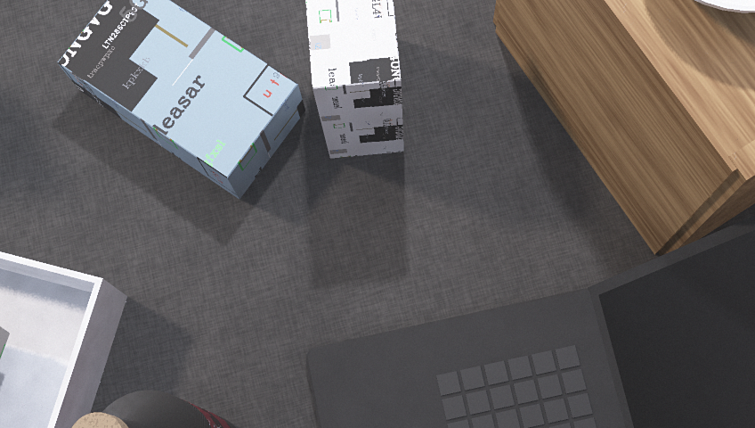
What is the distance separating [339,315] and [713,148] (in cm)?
34.4

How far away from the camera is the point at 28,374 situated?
91.3cm

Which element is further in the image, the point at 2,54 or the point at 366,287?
the point at 2,54

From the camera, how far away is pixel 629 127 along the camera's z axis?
0.810 meters

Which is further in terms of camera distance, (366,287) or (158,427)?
(366,287)

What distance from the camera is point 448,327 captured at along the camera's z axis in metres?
0.902

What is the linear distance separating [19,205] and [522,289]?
421mm

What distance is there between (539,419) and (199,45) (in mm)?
397

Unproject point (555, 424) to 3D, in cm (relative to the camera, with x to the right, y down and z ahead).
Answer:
(13.7, 16.2, 88.0)

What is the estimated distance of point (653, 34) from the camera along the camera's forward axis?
2.354 feet

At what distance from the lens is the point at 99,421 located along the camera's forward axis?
0.605 metres

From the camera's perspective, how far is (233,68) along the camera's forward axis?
90.6 centimetres

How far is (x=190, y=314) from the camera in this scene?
0.924 m

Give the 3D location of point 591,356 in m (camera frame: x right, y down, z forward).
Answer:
(0.167, 0.111, 0.892)

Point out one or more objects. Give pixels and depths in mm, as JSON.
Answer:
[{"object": "box", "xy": [185, 88], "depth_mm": 903}]

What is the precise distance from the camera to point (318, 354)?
0.900m

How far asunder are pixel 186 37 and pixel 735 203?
440 mm

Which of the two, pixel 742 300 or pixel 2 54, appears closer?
pixel 742 300
